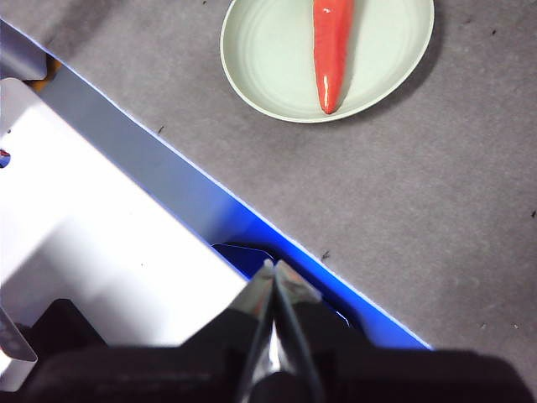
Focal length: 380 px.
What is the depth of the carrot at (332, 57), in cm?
34.3
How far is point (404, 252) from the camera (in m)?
0.308
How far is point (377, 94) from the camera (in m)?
0.333
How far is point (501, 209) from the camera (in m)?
0.297
